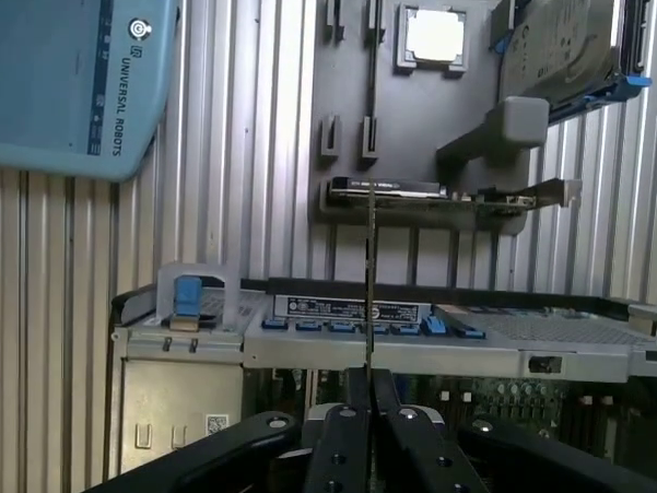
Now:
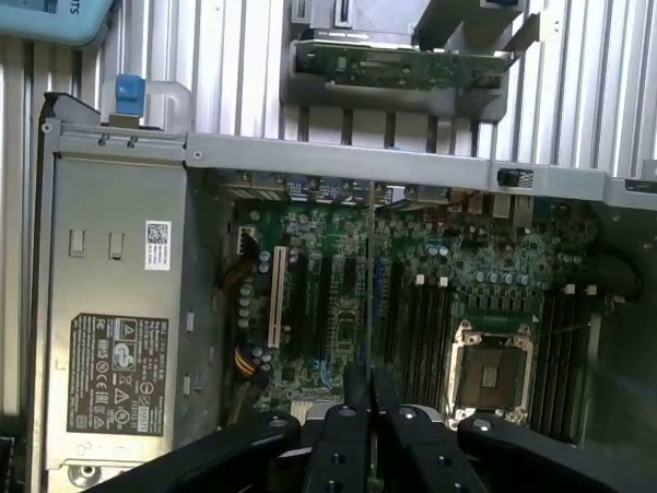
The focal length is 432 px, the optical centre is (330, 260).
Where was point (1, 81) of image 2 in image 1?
[44, 207]
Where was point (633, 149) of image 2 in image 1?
[646, 256]
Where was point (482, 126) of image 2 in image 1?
[502, 238]
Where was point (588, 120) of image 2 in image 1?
[603, 230]
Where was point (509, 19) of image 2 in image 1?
[528, 147]
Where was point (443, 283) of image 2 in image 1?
[466, 398]
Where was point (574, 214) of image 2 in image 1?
hidden
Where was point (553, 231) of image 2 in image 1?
hidden
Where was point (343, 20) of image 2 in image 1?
[371, 150]
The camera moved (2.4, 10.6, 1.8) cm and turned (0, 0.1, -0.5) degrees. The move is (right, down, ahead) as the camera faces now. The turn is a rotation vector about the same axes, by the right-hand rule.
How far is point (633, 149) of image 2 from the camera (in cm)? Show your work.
Same point in image 1: (646, 256)
Lens distortion: small
Corrected for the turn = (646, 256) rotated by (0, -0.1, 0.5) degrees = (645, 259)
Shift in y = 259 − 149 = 110 px
Pixels from centre = 259 − 260 = -1 px
Depth = (focal length × move down − pixels from centre × move ahead) ÷ shift = (432 × 10.6 − (-1) × 1.8) ÷ 110 = (4579.2 − (-1.8)) ÷ 110 = 4581 ÷ 110 = 41.6 cm
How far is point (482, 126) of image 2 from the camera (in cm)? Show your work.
Same point in image 1: (502, 238)
Lens distortion: small
Corrected for the turn = (502, 238) rotated by (0, -0.1, 0.5) degrees = (501, 240)
Shift in y = 240 − 126 = 114 px
Pixels from centre = 240 − 260 = -20 px
Depth = (focal length × move down − pixels from centre × move ahead) ÷ shift = (432 × 10.6 − (-20) × 1.8) ÷ 114 = (4579.2 − (-36)) ÷ 114 = 4615.2 ÷ 114 = 40.5 cm
